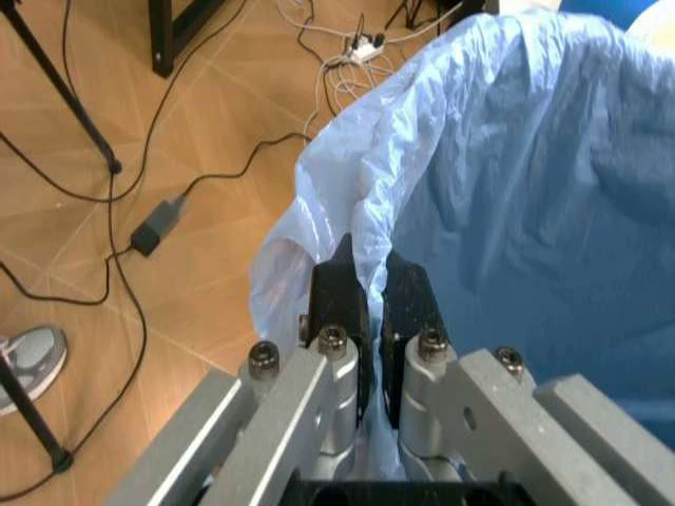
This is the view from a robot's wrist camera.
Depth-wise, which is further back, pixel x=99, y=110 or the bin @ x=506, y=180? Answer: Pixel x=99, y=110 is further away.
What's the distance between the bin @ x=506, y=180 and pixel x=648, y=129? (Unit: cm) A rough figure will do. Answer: Best guess: 6 cm.
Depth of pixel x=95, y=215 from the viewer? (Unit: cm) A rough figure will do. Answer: About 90 cm from the camera.
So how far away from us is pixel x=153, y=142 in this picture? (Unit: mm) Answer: Depth: 1060 mm.
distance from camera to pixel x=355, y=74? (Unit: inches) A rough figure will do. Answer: The depth is 63 in.
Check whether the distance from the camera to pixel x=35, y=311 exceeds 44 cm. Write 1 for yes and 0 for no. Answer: 1
